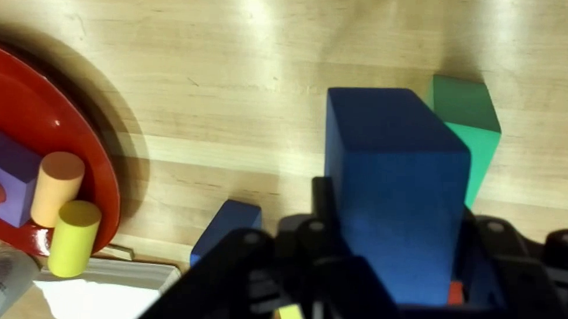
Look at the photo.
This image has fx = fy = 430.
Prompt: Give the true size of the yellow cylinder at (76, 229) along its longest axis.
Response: 0.082m

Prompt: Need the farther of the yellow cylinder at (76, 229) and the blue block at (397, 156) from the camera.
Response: the yellow cylinder

